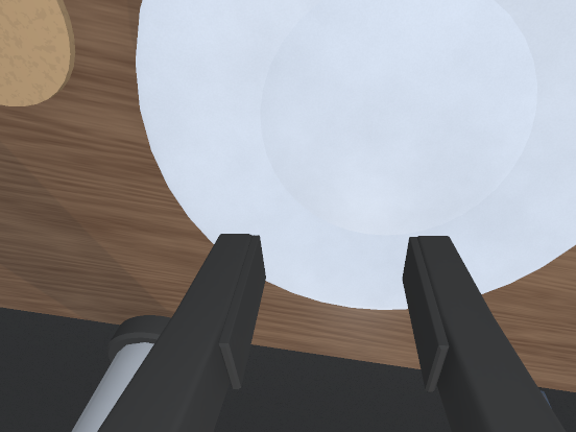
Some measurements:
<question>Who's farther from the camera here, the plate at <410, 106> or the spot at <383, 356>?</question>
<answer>spot at <383, 356></answer>
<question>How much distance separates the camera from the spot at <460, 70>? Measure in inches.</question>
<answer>6.1</answer>
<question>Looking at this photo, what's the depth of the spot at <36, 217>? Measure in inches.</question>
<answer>10.4</answer>
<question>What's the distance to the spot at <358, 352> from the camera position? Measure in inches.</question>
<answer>12.5</answer>
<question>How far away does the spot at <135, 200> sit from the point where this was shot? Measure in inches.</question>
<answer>9.6</answer>
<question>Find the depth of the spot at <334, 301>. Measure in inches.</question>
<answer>9.5</answer>
